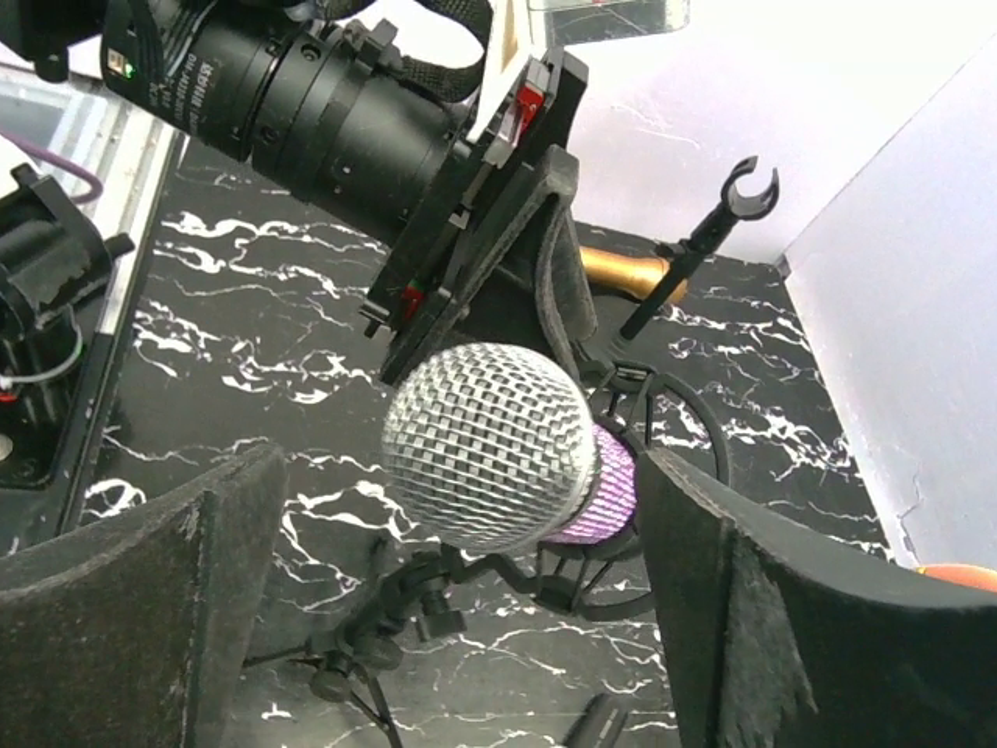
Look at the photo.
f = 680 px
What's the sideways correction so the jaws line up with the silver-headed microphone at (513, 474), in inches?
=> right by 0.5 inches
